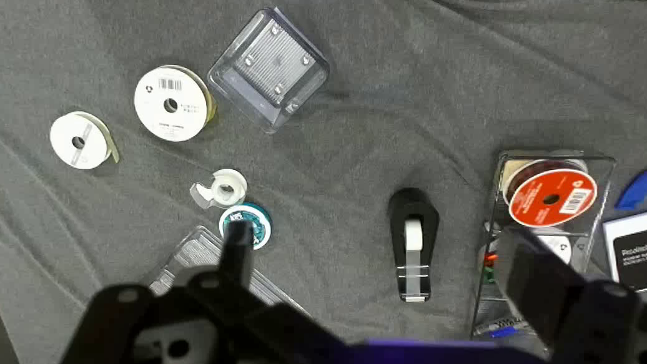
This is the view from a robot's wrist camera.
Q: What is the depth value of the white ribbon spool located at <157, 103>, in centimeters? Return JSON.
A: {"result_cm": 61.7}
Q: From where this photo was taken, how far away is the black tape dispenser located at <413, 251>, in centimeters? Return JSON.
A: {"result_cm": 62.1}
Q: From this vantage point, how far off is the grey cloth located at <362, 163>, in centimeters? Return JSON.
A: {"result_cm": 65.3}
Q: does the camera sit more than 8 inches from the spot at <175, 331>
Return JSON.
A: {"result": false}
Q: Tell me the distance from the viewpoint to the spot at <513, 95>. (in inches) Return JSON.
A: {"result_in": 23.5}
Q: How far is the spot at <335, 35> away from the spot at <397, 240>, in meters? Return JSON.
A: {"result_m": 0.281}
